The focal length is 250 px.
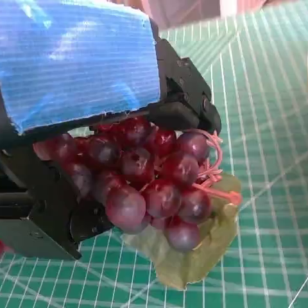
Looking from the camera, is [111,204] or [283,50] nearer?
[111,204]

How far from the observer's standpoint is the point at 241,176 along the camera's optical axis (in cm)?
15.9

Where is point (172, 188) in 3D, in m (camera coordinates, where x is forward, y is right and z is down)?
(0.109, 0.008, 0.015)

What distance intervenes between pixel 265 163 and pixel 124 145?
96 millimetres

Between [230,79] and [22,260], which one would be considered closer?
[22,260]

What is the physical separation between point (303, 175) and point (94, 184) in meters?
0.121

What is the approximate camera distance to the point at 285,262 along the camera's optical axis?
12.1cm

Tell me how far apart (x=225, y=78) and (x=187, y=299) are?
18.3 centimetres

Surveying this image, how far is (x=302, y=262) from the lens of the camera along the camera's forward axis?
4.67 inches

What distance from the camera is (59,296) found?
141 mm

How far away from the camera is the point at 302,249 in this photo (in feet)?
0.401

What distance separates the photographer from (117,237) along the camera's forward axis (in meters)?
0.155

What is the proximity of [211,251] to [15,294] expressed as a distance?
0.120m

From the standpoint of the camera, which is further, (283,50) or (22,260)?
(283,50)

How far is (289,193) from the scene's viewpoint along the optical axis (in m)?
0.143

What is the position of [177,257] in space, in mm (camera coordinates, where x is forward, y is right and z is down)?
(123, 11, 51)

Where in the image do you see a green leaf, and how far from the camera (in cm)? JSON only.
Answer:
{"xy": [194, 260], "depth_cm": 12.0}

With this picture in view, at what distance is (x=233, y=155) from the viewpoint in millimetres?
171
